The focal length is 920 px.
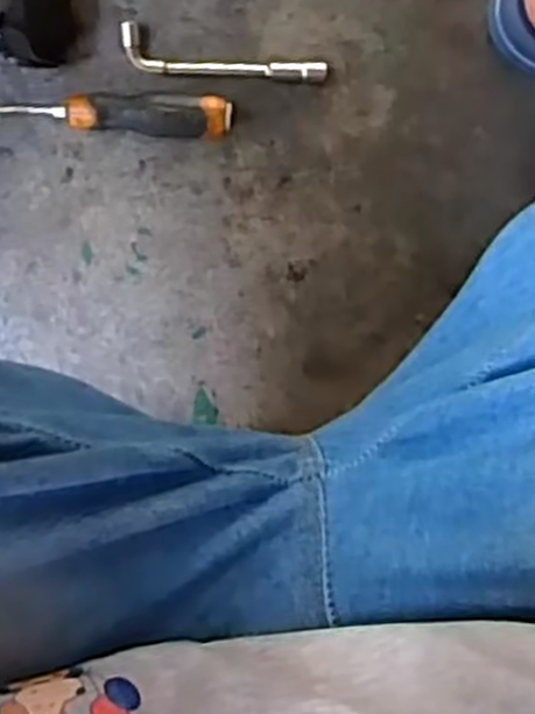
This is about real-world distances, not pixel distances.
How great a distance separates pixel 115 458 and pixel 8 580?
0.055 metres

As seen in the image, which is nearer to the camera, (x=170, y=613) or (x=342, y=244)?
(x=170, y=613)

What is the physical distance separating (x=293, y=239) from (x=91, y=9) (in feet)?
0.704

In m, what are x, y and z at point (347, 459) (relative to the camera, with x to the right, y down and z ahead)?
(0.034, 0.043, 0.398)

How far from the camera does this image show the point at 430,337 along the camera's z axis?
0.419 metres

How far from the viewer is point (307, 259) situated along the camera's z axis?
0.671 metres

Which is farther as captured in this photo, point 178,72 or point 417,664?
point 178,72

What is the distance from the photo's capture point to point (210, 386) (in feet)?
2.233

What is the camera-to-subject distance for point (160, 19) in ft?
2.073

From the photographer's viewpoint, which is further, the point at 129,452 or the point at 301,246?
the point at 301,246

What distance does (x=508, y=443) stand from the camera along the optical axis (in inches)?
13.78

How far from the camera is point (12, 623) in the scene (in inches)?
12.87

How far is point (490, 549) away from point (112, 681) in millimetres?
146

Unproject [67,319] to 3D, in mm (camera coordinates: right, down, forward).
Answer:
(-145, -28, 670)

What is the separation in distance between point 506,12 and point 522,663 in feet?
1.562

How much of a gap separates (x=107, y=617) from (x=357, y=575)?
100 millimetres

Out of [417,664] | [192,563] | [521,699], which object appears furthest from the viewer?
[192,563]

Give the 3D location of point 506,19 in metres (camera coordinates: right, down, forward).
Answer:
(0.167, -0.237, 0.633)

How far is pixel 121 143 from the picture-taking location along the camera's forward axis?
0.648 m

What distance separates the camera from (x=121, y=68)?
639mm

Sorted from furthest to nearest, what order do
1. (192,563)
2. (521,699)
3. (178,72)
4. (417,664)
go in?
(178,72) → (192,563) → (417,664) → (521,699)

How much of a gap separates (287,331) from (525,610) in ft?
1.133

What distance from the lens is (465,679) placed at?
313 mm
